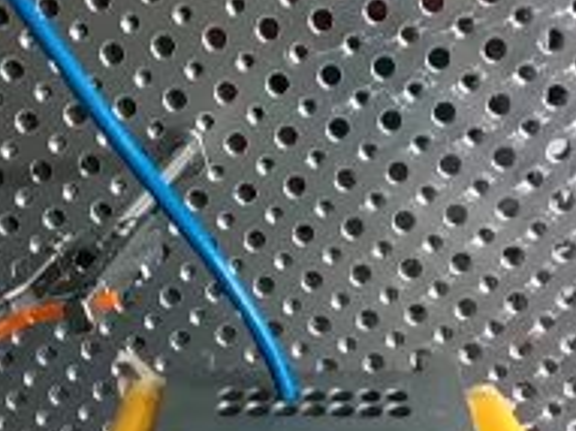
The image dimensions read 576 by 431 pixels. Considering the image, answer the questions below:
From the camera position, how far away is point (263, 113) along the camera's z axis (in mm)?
342

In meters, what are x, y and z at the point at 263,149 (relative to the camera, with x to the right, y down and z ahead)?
(-0.009, -0.025, 0.345)

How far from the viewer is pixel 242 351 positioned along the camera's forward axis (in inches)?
14.67

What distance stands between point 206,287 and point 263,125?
7.1 centimetres

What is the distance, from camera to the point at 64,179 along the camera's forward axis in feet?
1.171

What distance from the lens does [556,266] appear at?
0.344 meters

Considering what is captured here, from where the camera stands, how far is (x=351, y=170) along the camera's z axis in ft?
1.131

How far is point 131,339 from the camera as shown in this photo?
1.248 ft

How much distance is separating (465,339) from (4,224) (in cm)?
19.1

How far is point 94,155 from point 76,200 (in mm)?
20

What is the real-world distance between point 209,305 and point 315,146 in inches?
3.10

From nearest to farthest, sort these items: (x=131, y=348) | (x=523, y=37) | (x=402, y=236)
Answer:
(x=523, y=37)
(x=402, y=236)
(x=131, y=348)

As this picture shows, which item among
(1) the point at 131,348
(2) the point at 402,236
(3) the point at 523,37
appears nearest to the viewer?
(3) the point at 523,37

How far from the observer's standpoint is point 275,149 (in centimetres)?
34.4

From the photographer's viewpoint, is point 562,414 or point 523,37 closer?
point 523,37

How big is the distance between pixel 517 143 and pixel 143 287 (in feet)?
0.517

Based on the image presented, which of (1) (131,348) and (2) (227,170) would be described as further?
(1) (131,348)

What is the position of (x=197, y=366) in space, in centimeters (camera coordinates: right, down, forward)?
(-3.8, 6.3, 37.7)

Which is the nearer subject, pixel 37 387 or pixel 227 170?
pixel 227 170

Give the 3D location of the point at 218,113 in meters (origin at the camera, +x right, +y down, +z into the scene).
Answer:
(-0.026, -0.038, 0.343)

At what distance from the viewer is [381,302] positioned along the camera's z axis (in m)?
0.356

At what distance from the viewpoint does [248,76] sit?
13.29 inches
